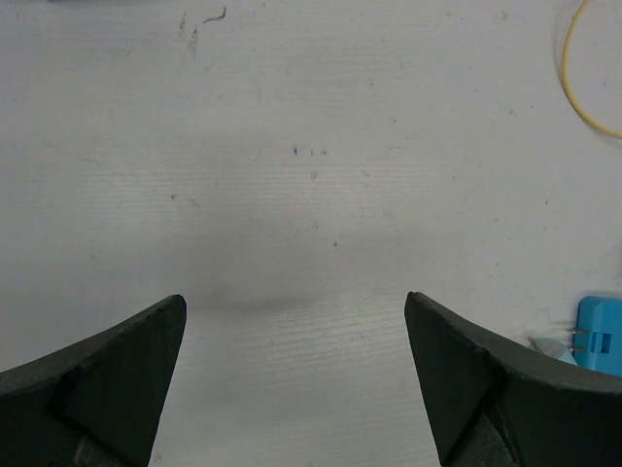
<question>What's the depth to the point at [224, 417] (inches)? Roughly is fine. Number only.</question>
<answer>9</answer>
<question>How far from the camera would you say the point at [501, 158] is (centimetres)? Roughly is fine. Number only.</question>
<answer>27</answer>
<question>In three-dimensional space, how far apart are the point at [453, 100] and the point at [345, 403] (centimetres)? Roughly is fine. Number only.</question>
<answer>21</answer>
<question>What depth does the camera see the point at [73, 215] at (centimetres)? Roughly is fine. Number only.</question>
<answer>21</answer>
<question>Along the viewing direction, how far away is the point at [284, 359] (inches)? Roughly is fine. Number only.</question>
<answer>9</answer>
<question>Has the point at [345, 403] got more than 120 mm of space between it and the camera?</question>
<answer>yep</answer>
